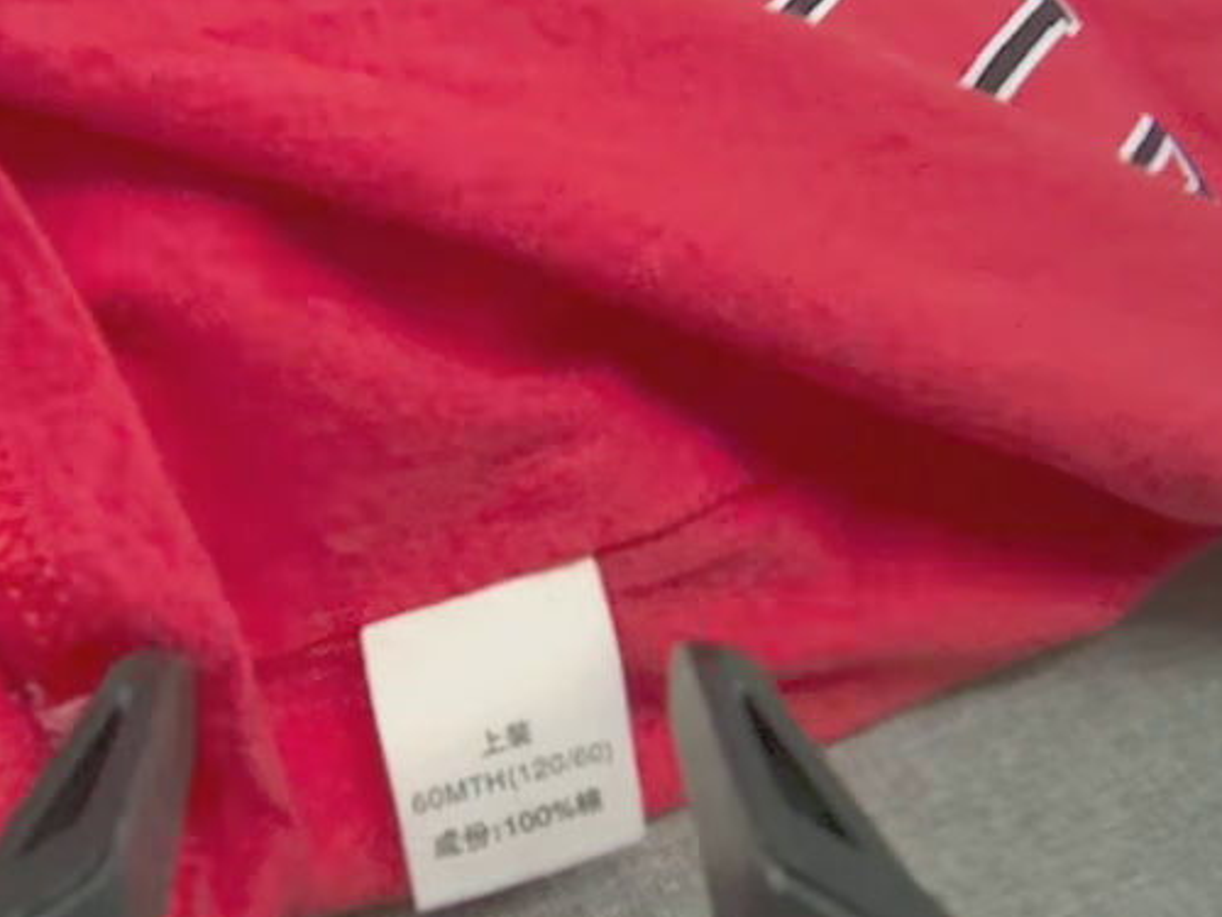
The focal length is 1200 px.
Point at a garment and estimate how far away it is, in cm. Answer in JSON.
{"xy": [465, 226], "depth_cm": 11.2}
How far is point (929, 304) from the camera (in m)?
0.124
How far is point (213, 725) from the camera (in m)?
0.109
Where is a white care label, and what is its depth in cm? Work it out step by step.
Location: (502, 729)
Opposite edges: (478, 593), (536, 876)
Apparent span = √((536 - 478)² + (876 - 593)²) = 289 px
Physical span ≈ 2.9 cm
Depth = focal length · physical span / apparent span = 1200 · 2.9 / 289 = 12.0 cm
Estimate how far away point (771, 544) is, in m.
0.132
